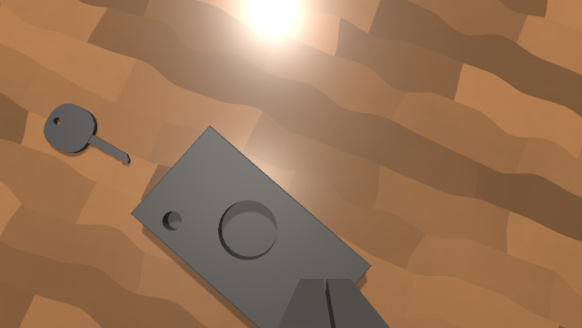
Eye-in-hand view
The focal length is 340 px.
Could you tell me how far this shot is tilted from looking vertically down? around 5 deg
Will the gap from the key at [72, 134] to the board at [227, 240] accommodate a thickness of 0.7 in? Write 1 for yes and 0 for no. 1
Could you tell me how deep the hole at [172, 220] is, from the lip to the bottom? around 0.3 in
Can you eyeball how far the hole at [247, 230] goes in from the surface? around 0.3 in
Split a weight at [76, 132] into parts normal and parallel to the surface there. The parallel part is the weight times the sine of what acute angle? around 0 deg
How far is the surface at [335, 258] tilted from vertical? around 90 deg
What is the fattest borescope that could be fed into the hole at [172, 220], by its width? around 0.4 in
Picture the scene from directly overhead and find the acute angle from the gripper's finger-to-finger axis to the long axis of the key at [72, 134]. around 29 deg
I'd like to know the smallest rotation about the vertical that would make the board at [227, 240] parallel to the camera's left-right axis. around 41 deg
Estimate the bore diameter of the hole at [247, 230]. around 1.2 in
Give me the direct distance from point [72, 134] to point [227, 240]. around 4.0 in
